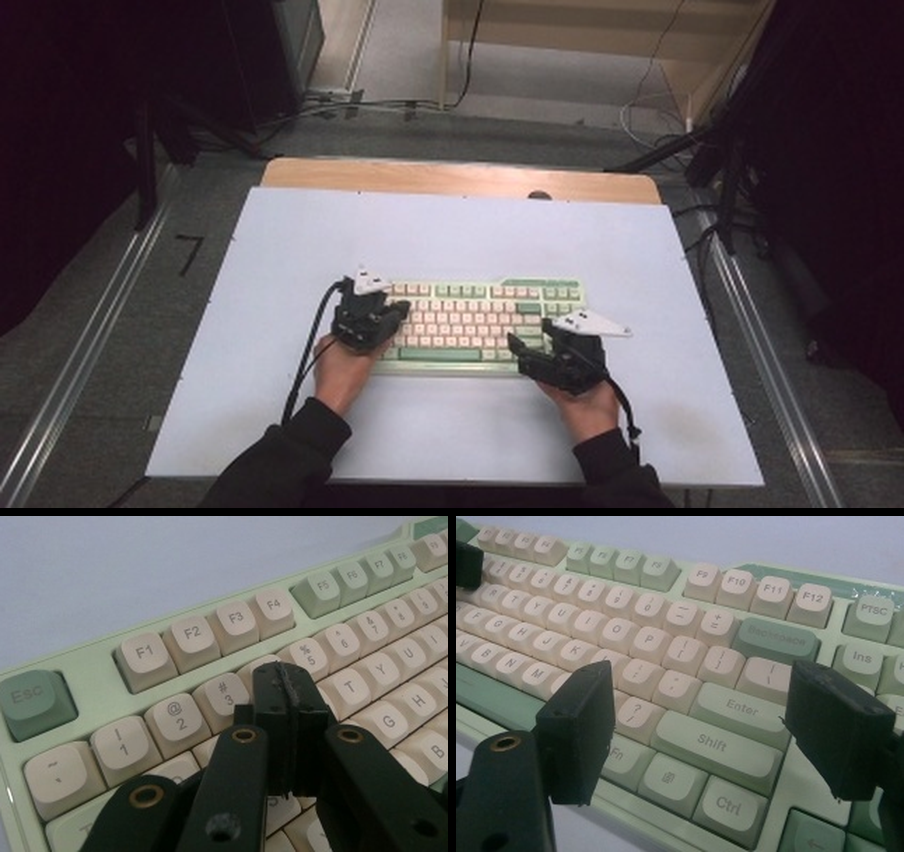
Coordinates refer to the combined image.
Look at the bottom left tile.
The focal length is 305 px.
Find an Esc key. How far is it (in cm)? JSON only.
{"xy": [32, 701], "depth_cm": 9.2}
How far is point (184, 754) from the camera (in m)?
0.099
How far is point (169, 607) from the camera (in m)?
0.169
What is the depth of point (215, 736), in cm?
10.7
